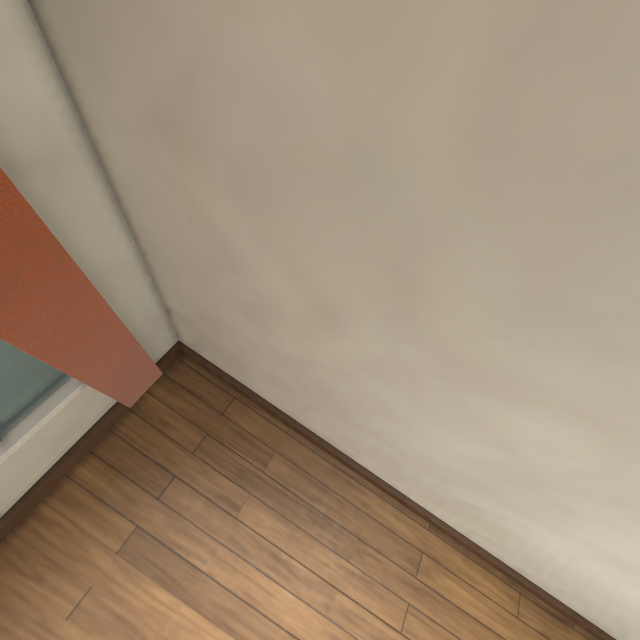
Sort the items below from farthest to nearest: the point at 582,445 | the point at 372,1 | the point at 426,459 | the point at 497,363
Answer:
1. the point at 426,459
2. the point at 582,445
3. the point at 497,363
4. the point at 372,1

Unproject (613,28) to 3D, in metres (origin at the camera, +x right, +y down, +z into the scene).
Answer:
(0.225, -0.223, 0.216)

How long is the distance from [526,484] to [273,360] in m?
0.92

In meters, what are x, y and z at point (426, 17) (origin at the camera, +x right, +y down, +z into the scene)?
(0.098, -0.279, 0.260)

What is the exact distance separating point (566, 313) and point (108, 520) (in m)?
2.03

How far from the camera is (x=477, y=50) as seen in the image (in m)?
0.26

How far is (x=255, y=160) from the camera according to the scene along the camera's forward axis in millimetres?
475

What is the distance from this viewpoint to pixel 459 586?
1719 mm

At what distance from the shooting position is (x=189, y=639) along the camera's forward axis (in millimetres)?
1328

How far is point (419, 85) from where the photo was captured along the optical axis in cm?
29.8

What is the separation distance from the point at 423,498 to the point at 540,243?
65.63 inches

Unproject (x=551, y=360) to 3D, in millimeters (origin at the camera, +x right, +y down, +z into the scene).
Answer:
(383, 67, 467)

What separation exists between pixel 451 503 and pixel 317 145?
1.62 m

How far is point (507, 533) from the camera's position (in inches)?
49.85

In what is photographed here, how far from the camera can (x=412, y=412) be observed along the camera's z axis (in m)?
0.86

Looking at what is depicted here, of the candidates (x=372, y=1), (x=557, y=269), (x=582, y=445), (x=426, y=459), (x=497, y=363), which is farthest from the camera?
(x=426, y=459)

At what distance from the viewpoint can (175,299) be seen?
4.023ft

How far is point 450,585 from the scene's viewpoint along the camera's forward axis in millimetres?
1708

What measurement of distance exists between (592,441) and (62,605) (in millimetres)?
2116

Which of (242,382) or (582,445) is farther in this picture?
(242,382)

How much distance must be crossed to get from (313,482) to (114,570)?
1047 millimetres

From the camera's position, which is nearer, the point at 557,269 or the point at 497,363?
the point at 557,269

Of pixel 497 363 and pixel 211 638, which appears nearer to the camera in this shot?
pixel 497 363
